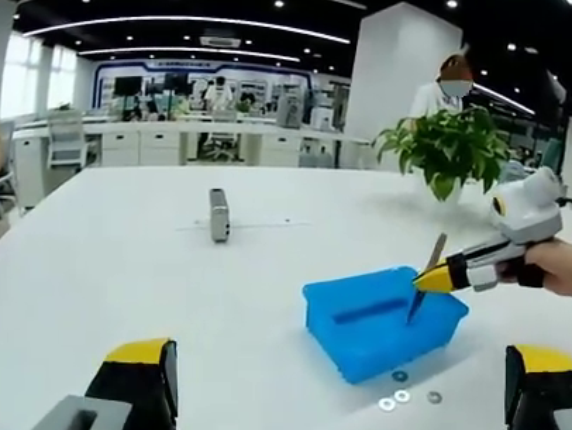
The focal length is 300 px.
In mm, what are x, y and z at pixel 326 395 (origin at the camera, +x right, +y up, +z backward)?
(30, -171, -243)

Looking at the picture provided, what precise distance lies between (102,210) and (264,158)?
2.171 metres

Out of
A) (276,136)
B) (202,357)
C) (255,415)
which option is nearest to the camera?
(255,415)

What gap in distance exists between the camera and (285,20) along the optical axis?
13.276 feet

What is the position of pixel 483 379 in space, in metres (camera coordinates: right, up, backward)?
(0.206, -0.189, -0.236)

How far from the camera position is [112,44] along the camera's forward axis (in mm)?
4528

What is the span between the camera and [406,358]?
271 millimetres

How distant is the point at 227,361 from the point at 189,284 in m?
0.154

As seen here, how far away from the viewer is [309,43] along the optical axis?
477.1 cm

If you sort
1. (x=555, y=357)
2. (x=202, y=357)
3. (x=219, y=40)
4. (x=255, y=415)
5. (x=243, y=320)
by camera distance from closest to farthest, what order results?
(x=555, y=357)
(x=255, y=415)
(x=202, y=357)
(x=243, y=320)
(x=219, y=40)

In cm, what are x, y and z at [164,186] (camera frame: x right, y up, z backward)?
(-35.8, 7.6, -81.1)

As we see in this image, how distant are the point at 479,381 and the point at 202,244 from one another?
1.544 ft

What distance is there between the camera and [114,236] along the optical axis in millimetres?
504

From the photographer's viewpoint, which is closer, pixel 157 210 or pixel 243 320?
pixel 243 320

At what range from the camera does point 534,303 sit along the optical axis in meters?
0.353

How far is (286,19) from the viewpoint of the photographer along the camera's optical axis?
4.035m

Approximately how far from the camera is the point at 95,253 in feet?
1.434

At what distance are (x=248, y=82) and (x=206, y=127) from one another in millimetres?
2958

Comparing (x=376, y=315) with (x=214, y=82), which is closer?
(x=376, y=315)

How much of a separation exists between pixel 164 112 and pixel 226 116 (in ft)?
4.979

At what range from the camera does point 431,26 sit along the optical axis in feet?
7.988

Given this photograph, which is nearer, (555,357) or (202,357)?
(555,357)

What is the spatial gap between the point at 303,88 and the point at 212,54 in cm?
190.7
